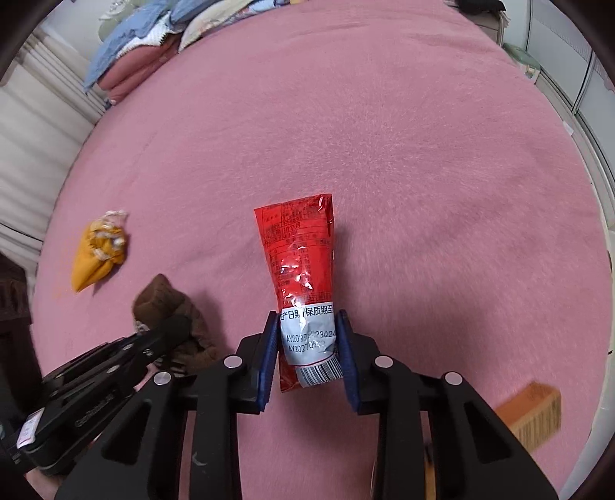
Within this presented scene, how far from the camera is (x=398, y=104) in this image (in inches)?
7.15

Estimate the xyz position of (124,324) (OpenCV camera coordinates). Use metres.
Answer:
(-0.228, 0.082, 0.222)

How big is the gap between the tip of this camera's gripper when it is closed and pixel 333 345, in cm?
2.5

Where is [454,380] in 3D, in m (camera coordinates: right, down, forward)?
(0.052, 0.043, 0.063)

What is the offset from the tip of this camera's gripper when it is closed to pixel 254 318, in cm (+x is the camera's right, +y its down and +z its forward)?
(-4.0, 0.8, 3.8)

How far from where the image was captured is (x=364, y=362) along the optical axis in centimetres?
8.1

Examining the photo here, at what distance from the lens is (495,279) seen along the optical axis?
0.121m

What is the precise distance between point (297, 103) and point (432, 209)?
0.185 metres

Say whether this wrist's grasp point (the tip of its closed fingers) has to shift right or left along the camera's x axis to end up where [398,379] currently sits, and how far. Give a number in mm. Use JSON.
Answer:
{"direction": "right", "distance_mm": 30}

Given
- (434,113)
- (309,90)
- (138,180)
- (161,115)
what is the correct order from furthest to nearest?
(161,115)
(138,180)
(309,90)
(434,113)

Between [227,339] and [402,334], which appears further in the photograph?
[227,339]

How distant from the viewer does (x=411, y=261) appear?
0.471 feet

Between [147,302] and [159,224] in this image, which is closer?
[147,302]

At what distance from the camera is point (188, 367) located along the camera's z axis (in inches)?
5.49

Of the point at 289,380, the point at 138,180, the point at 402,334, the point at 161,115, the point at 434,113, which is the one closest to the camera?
the point at 289,380

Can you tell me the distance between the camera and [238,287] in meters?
0.179

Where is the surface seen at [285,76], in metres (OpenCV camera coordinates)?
(-0.029, -0.250, 0.252)

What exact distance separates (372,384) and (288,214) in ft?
0.327

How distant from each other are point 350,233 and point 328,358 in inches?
3.49

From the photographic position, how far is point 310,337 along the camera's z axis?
107mm

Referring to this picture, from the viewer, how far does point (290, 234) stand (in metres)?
0.130

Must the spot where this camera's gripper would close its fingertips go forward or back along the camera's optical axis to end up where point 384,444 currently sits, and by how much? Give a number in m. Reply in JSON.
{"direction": "back", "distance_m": 0.085}

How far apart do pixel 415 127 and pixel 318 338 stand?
0.189m

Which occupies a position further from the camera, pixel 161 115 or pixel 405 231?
pixel 161 115

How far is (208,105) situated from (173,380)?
0.382 metres

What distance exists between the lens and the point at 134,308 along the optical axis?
13.3 centimetres

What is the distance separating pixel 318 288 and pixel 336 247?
51 mm
